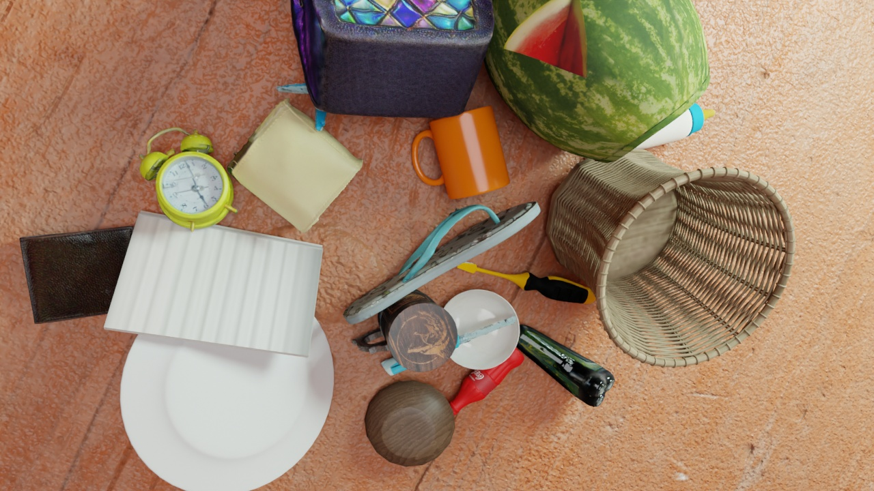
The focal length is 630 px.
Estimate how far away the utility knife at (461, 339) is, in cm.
79.5
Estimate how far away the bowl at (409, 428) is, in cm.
79.7
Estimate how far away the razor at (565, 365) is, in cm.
83.1
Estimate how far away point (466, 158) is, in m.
0.724
